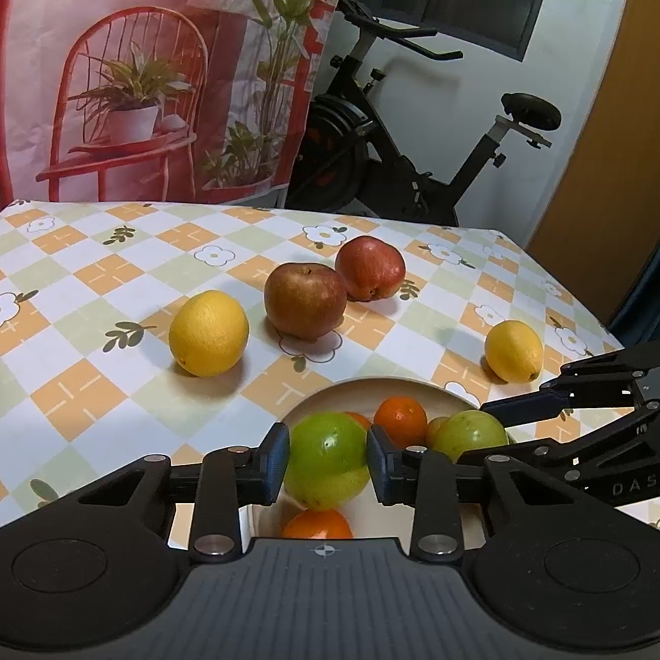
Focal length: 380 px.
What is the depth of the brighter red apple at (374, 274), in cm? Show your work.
Physical span ≈ 6.6 cm
Endpoints: (355, 238), (387, 298)
Span in the image = sqrt((387 - 355)^2 + (298 - 238)^2) = 68 px
Distance = focal length * physical span / span in the image = 380 * 6.6 / 68 = 36.9 cm
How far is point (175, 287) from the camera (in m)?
0.33
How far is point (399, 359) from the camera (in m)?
0.33
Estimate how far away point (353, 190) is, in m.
1.38
